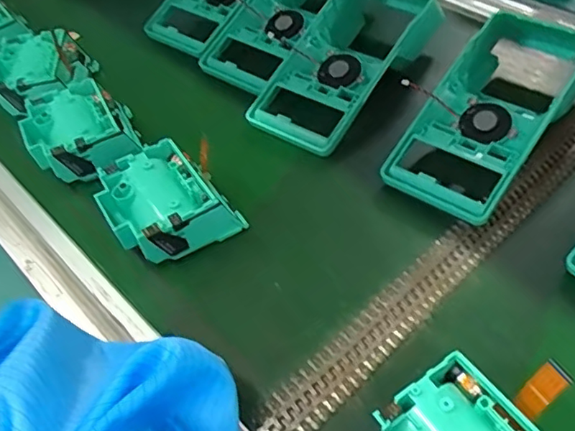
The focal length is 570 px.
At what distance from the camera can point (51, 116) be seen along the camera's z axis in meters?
0.447

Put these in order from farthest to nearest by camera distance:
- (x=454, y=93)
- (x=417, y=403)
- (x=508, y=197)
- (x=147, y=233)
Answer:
(x=454, y=93) > (x=508, y=197) > (x=147, y=233) > (x=417, y=403)

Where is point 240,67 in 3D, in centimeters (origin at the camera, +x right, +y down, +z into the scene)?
(-4.3, -13.5, 52.3)

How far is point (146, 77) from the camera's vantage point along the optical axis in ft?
1.861

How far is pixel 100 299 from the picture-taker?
14.37 inches

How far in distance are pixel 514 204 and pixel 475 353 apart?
0.394 feet

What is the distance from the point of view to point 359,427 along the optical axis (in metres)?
0.299

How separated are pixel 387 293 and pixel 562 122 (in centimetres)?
20.8

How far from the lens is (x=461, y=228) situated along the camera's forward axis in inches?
14.70

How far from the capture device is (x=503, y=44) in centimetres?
47.7

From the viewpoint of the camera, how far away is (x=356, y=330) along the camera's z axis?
0.332 meters

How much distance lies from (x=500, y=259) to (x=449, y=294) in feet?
0.153

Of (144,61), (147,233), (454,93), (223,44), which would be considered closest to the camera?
(147,233)

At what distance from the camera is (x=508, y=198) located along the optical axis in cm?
38.8

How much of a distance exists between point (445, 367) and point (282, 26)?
348mm

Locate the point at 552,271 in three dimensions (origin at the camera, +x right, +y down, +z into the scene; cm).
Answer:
(17.4, 3.7, 37.5)

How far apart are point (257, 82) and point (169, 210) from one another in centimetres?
20.9

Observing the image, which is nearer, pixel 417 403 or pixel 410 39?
pixel 417 403

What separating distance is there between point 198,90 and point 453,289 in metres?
0.344

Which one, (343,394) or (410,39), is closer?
(343,394)

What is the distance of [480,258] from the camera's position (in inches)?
14.18

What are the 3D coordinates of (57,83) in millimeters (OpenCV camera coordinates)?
(-191, -110, 476)

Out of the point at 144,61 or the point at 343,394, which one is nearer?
the point at 343,394
